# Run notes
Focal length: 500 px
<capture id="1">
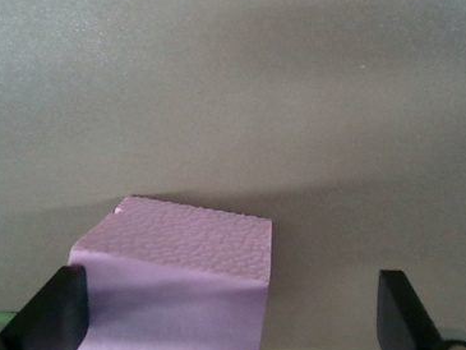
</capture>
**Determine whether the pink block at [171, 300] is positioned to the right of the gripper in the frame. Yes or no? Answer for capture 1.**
no

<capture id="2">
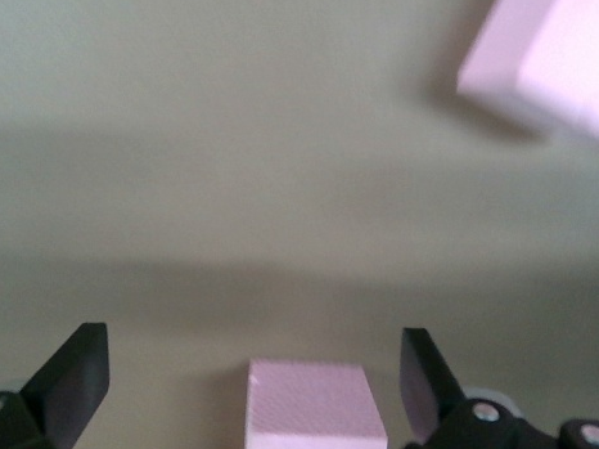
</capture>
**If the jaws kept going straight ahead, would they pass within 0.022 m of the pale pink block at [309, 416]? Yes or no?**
no

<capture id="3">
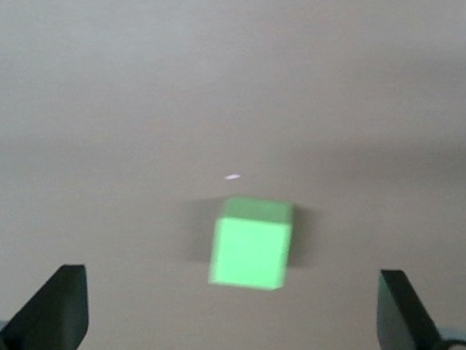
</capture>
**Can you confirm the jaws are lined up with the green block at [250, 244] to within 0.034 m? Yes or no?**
no

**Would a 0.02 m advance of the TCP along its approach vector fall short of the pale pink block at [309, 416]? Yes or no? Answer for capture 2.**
yes

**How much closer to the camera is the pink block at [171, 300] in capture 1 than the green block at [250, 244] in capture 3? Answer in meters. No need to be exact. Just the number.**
0.28

